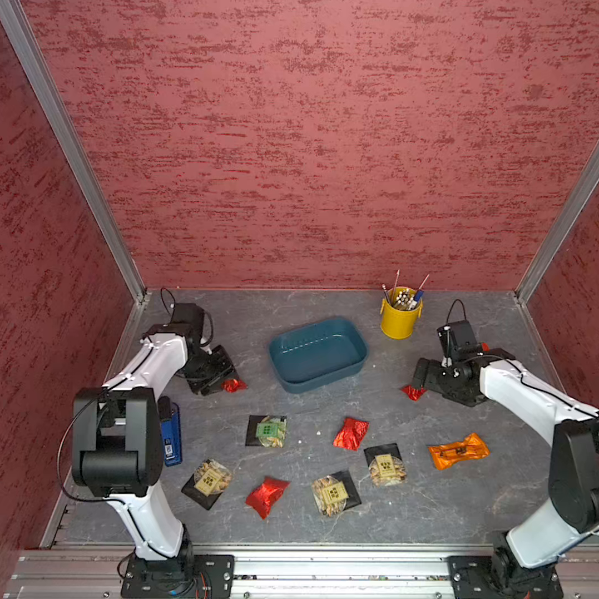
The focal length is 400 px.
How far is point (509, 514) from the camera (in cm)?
83.8
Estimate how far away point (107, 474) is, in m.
0.492
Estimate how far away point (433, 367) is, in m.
0.859
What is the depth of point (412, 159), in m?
0.943
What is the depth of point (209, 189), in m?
1.000
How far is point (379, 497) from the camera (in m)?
0.855
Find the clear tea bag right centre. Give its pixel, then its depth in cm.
(386, 467), 88.9 cm
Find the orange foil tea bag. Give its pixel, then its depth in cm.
(472, 447), 90.3 cm
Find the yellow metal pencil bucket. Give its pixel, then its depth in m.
(399, 308), 1.033 m
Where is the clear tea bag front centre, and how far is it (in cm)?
(330, 495), 85.0 cm
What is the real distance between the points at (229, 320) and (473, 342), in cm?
68.9
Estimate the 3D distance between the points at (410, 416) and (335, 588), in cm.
40.4
